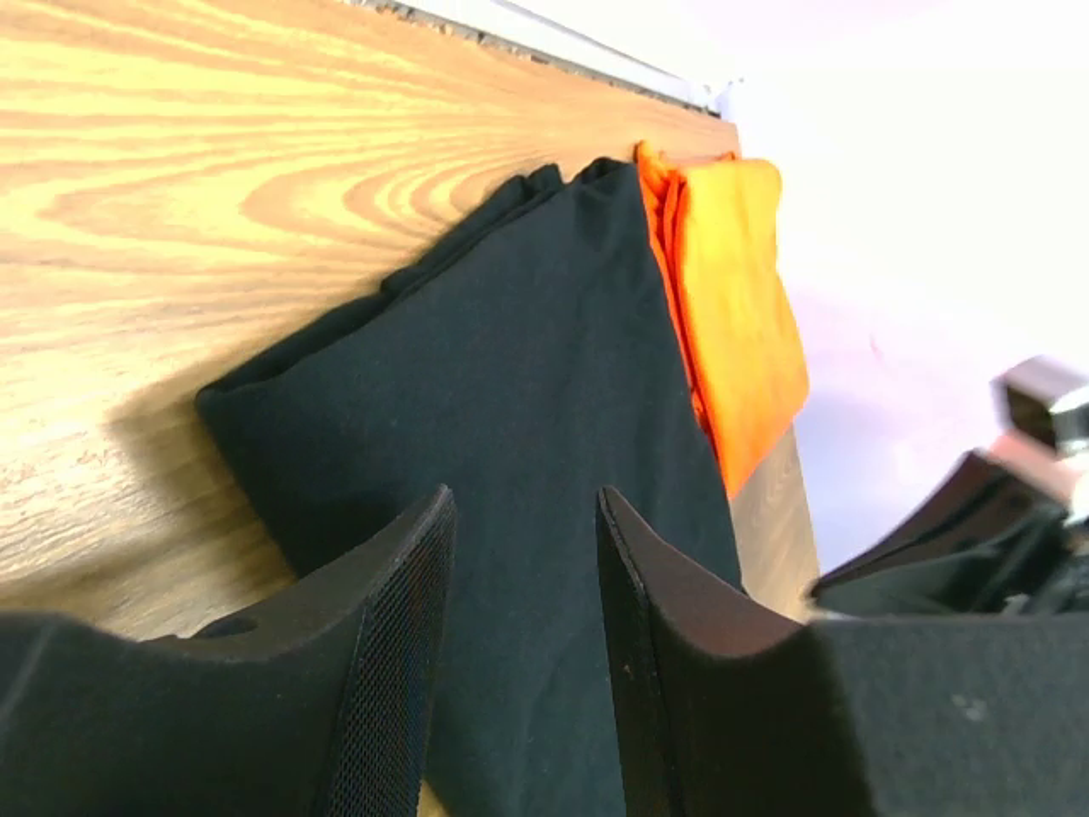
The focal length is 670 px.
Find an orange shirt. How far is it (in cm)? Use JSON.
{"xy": [735, 307], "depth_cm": 45.2}
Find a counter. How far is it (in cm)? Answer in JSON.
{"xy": [206, 138], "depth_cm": 16.6}
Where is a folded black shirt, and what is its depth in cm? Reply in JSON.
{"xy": [511, 324], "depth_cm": 25.6}
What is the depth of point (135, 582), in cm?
14.2
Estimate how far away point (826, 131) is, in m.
0.58
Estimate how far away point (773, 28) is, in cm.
48.5
